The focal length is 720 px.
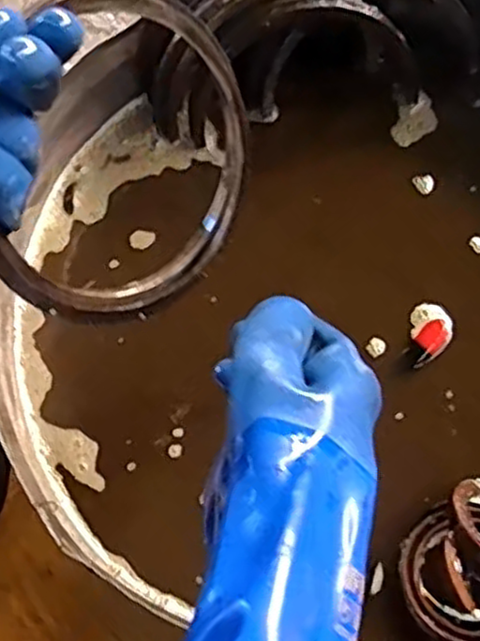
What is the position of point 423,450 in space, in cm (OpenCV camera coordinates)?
(13.0, 9.2, 51.6)

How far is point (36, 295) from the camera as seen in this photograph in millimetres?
378

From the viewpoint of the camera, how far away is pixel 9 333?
0.555 metres

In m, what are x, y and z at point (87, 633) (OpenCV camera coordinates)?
(-0.159, 0.325, 0.743)

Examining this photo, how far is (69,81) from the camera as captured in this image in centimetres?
58.0

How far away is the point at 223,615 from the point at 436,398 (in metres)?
0.319

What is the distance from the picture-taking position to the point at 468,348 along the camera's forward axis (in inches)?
21.74

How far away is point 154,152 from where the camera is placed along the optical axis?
63.8cm

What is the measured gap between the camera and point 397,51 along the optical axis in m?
0.665

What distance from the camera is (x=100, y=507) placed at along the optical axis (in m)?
0.507

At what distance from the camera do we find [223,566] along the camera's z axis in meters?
0.277

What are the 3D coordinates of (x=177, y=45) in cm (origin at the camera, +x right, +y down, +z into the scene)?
(-5.0, -22.1, 58.6)

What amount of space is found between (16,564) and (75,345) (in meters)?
0.351

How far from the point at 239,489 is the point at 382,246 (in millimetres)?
342

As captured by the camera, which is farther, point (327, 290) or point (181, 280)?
point (327, 290)

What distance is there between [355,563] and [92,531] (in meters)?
0.253

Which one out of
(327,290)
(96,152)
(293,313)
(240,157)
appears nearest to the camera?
(293,313)

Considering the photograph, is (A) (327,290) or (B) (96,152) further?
(B) (96,152)

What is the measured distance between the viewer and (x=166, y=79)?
1.978 feet

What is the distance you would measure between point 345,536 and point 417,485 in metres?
0.224

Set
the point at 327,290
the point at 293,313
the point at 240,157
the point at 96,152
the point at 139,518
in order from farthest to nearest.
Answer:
the point at 96,152
the point at 327,290
the point at 139,518
the point at 240,157
the point at 293,313

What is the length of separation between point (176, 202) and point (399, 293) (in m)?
0.201

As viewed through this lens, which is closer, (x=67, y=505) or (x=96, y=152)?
(x=67, y=505)
